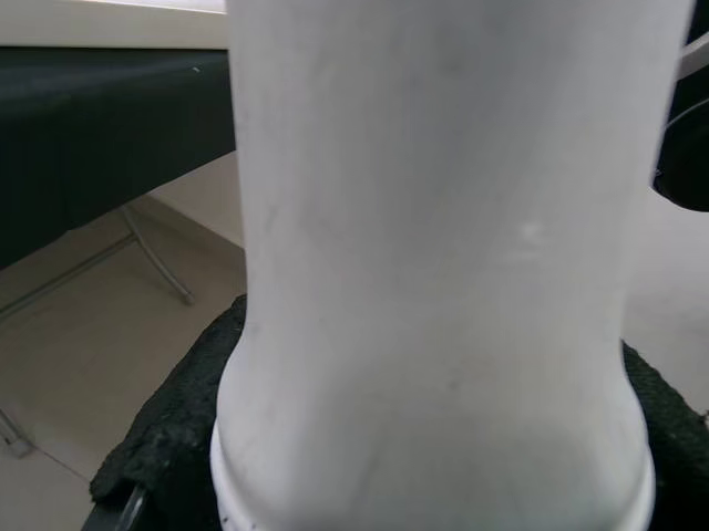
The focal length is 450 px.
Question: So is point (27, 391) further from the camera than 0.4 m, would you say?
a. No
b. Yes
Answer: b. Yes

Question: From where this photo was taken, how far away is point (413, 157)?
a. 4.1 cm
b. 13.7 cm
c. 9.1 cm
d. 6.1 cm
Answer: d. 6.1 cm

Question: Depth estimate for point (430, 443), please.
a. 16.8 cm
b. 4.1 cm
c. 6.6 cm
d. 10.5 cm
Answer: c. 6.6 cm

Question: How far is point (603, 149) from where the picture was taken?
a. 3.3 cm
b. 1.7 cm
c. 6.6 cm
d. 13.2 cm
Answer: c. 6.6 cm

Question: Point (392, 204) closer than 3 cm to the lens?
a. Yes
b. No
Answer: b. No

